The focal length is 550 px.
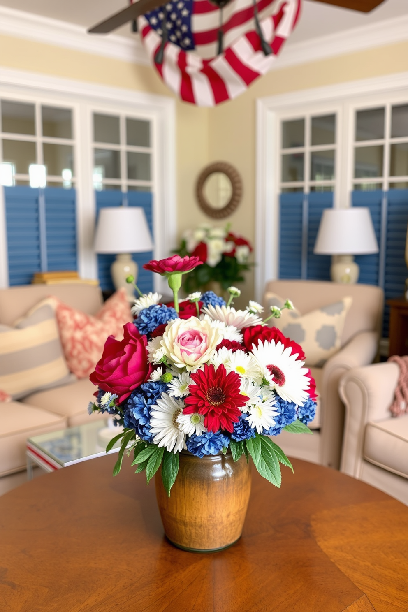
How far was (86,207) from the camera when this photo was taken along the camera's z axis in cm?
383

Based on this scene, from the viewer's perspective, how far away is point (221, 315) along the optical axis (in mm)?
1121

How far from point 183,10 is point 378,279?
1987 millimetres

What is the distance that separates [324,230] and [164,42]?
1.56 m

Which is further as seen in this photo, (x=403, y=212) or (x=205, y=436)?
(x=403, y=212)

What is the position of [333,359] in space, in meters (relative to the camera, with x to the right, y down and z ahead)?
(0.60, 0.25, 2.58)

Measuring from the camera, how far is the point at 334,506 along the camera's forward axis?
1.36 meters

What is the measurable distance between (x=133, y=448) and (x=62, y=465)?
81cm

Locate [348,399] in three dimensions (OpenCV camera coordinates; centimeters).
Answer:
(60, 39, 231)

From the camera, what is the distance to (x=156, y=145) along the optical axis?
4215 millimetres

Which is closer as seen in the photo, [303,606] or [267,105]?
[303,606]

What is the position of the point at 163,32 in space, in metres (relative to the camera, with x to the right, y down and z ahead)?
(-0.17, -1.14, 2.31)

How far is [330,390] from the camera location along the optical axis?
2.51 metres

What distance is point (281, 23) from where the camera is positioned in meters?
2.75

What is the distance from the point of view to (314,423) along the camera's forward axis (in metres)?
2.48

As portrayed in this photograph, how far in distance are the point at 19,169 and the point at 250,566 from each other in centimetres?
301

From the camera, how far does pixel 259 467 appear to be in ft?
3.32

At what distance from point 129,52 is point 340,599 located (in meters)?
3.66

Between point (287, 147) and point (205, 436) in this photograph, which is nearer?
point (205, 436)

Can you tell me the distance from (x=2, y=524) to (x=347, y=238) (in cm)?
257

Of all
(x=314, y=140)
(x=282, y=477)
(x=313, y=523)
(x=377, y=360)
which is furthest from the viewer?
(x=314, y=140)

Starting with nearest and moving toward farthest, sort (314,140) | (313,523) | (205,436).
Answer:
(205,436) < (313,523) < (314,140)

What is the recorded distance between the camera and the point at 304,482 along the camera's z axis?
1482mm
